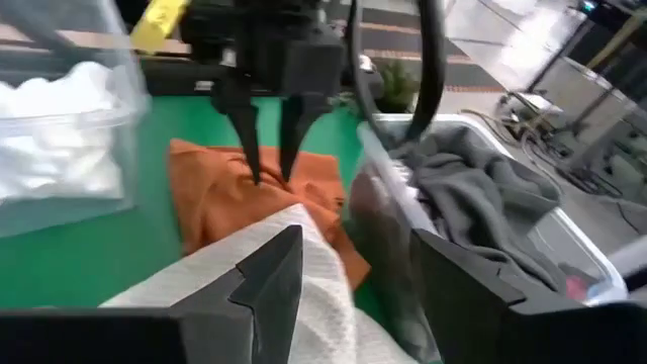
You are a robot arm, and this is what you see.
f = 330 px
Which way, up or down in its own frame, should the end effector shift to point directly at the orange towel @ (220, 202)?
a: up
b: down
b
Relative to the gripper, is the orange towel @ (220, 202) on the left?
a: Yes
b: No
a
